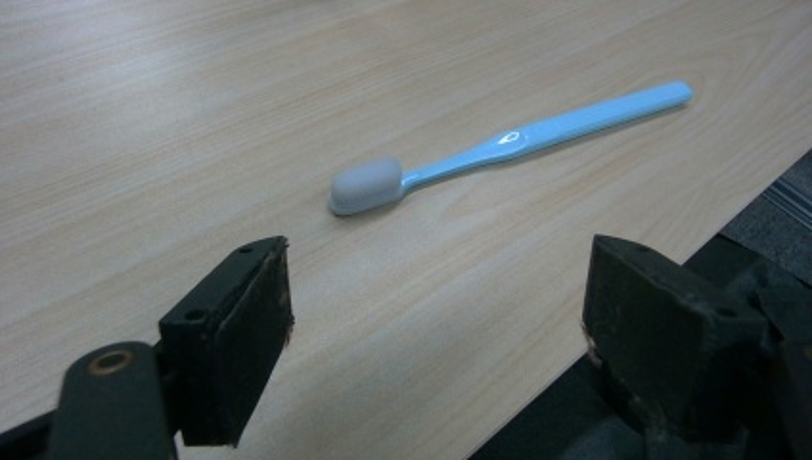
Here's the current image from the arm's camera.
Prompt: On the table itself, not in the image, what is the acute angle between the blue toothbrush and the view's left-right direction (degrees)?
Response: Approx. 25 deg

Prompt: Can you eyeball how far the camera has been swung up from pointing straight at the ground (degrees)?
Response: Approx. 31 deg

